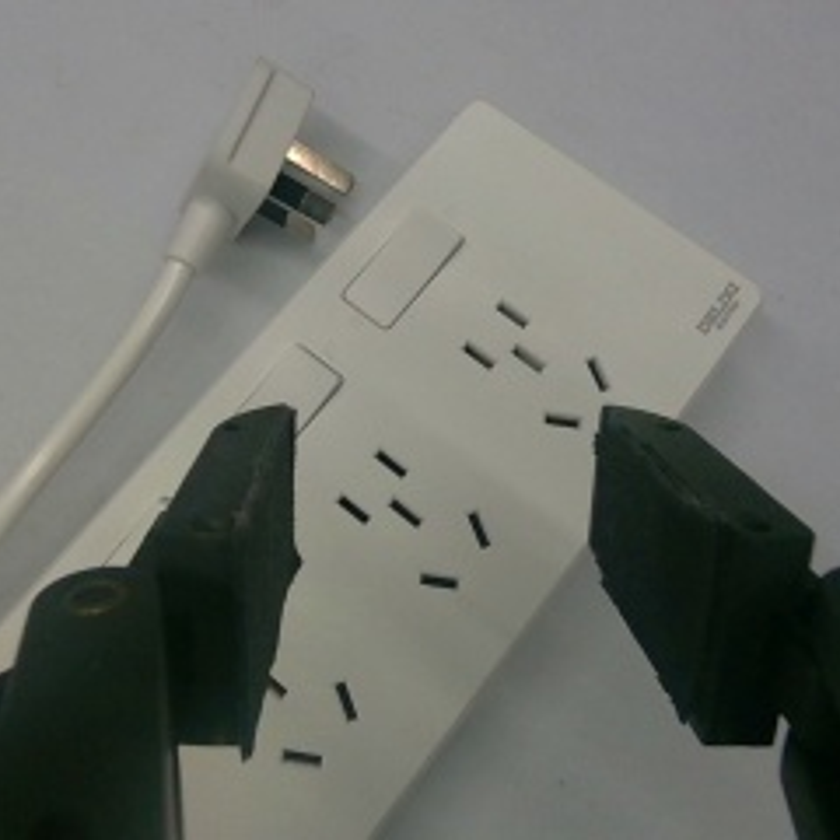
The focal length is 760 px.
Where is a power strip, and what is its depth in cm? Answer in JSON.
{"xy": [509, 306], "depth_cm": 17.2}
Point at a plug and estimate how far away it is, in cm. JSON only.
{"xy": [267, 176], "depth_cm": 17.5}
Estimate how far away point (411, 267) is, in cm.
17.4
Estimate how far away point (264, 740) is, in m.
0.150
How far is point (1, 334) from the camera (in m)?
0.199
